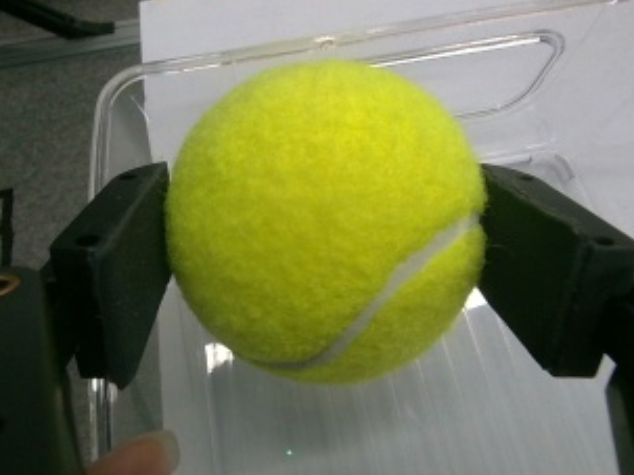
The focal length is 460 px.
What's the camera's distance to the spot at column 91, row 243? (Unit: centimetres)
7.6cm
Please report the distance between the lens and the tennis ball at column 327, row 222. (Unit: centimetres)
8.1cm
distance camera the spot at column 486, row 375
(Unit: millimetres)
151mm
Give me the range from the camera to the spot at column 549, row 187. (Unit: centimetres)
9.6cm
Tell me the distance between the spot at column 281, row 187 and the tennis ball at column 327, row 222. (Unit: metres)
0.011m
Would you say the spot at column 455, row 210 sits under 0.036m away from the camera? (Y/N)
N
